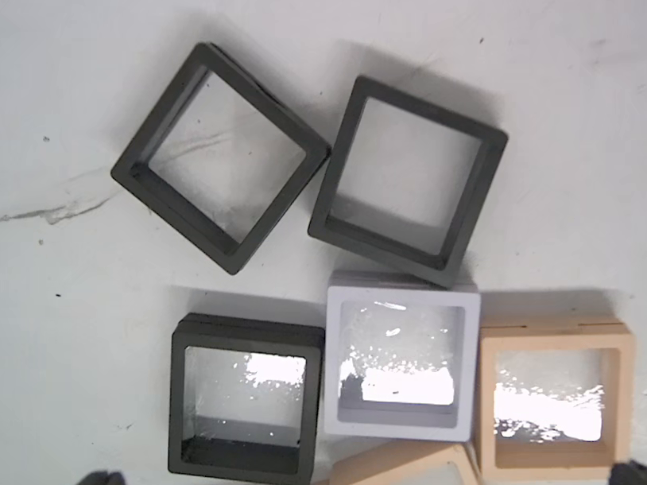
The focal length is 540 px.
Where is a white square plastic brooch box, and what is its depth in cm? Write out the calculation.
Location: (402, 328)
Endpoints: (395, 437), (405, 278)
Apparent span = √((405 − 395)² + (437 − 278)²) = 159 px
Real span ≈ 7.3 cm
Depth = focal length × real span / apparent span = 540 × 7.3 / 159 = 24.8 cm
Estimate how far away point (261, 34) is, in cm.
23.6
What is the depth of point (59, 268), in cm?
25.8
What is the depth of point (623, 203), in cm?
24.7
